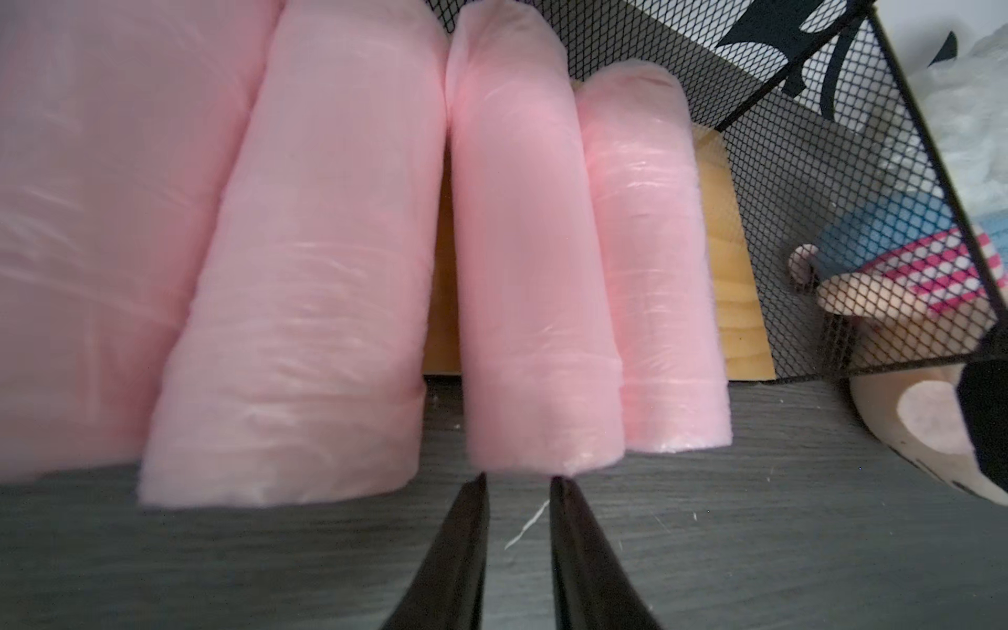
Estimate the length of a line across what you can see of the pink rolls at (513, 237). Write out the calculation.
Actual size ~ 4.4 cm
Edge pixels: (455, 240), (597, 233)
Apparent size = sqrt((597 - 455)**2 + (240 - 233)**2) = 142 px
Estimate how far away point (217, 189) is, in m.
0.082
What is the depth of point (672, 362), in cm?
10.5
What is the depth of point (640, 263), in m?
0.114
